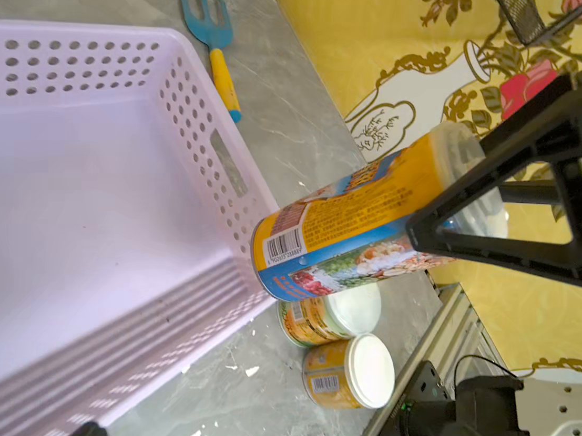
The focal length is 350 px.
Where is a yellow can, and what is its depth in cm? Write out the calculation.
Location: (348, 374)
Edges: (303, 371), (394, 371)
Size in the image = 394 - 303 = 91 px
Actual size: about 9.4 cm
Depth = focal length * actual size / size in the image = 350 * 9.4 / 91 = 36.2 cm
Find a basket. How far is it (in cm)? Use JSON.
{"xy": [16, 195], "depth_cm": 28.2}
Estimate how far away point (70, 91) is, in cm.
32.4
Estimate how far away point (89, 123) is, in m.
0.34
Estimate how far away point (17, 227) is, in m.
0.28
